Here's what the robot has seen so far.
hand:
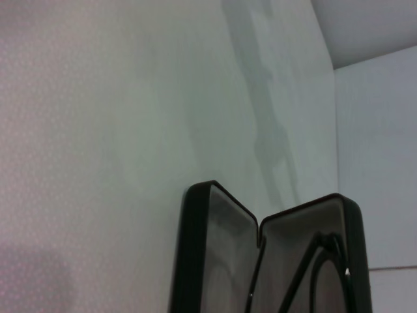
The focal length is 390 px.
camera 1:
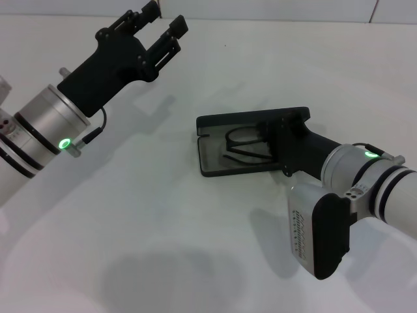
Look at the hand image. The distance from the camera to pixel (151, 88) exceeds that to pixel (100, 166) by 3.7 cm.
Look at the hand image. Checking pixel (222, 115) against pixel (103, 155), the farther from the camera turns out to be pixel (222, 115).
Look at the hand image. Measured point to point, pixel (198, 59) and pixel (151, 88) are 5.9 cm apart.
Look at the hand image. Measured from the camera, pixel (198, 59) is 23.0 cm away.
